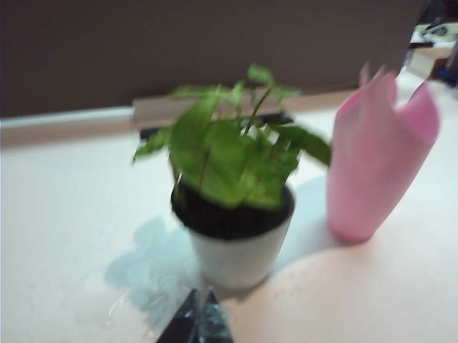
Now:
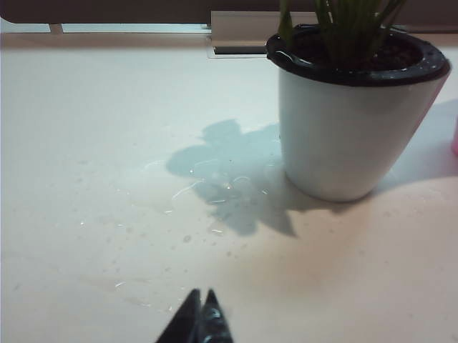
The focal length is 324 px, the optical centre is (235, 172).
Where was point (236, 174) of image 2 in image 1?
[163, 276]
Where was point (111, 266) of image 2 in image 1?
out of view
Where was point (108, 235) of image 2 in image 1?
out of view
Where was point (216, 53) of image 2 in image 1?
[142, 137]
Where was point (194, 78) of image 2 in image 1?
[123, 171]
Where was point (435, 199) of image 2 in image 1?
[310, 274]
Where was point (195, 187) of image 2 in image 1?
[130, 295]
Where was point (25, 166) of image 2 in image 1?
out of view
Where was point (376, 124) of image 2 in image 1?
[250, 252]
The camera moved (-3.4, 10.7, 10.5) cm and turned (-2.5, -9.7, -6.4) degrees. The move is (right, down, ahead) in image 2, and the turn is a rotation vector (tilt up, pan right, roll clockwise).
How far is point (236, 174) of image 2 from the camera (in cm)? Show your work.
Match in image 1: (163, 276)
Lens distortion: small
With the camera's turn undone = (163, 276) rotated by (2.5, 9.7, 6.4) degrees = (210, 253)
Parallax in y = 253 - 174 = 79 px
Pixels from centre = 253 - 172 = 81 px
Depth = (focal length · move down - pixels from centre · move ahead) / parallax = (324 · 10.7 - 81 · 10.5) / 79 = (3466.8 - 850.5) / 79 = 2616.3 / 79 = 33.1 cm
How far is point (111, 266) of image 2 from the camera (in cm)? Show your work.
Match in image 1: out of view, so can't triangulate
Estimated depth ≈ 24.2 cm
